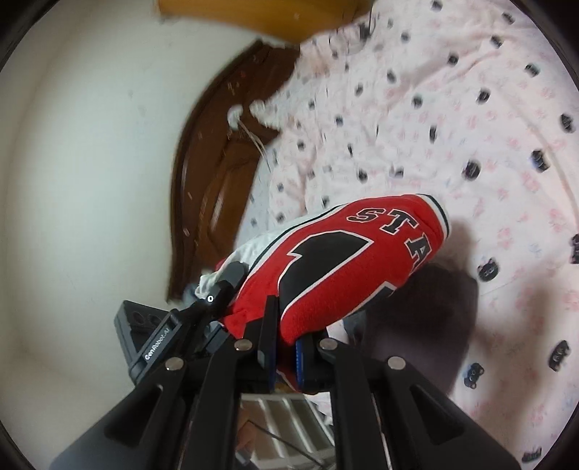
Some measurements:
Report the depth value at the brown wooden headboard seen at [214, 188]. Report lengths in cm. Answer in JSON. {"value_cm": 111.0}
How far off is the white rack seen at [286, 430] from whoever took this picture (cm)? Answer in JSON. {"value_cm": 56.6}
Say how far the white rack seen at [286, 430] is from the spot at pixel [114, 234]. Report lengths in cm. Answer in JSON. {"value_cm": 129.1}
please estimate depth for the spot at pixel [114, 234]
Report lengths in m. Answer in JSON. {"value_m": 1.022}
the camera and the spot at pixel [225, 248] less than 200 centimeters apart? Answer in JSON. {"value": true}
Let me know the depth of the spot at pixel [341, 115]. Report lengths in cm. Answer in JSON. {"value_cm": 56.7}
